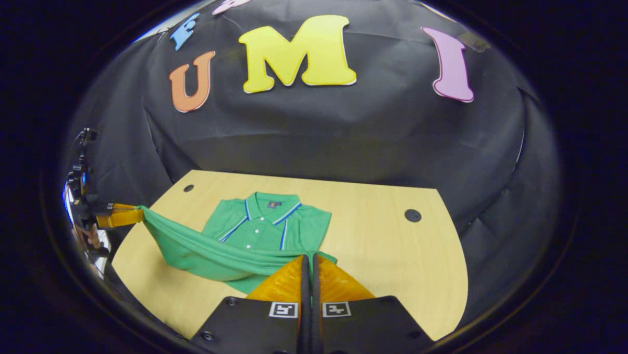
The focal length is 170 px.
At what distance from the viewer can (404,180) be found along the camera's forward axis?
1.674ft

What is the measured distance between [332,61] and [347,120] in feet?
0.667

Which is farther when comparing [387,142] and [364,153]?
[364,153]

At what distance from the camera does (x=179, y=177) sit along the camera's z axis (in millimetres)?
734

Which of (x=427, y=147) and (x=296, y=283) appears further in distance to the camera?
(x=427, y=147)

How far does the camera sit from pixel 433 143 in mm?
401

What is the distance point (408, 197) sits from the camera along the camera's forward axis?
481 millimetres

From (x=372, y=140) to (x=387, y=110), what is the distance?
0.367ft

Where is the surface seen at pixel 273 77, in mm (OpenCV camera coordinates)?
(-115, -338, 405)

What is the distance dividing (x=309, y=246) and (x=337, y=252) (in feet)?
0.215

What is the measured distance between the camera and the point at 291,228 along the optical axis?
0.404 m

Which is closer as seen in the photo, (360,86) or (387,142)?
(360,86)

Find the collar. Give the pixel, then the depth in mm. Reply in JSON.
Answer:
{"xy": [271, 201], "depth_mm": 499}

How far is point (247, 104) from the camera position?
0.469 meters

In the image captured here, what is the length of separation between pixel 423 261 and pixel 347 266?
18.6 cm

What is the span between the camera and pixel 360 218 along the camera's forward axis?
0.424 meters

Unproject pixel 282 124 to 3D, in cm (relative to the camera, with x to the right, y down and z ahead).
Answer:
(-9.7, -18.6, 49.1)

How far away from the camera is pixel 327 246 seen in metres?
0.356
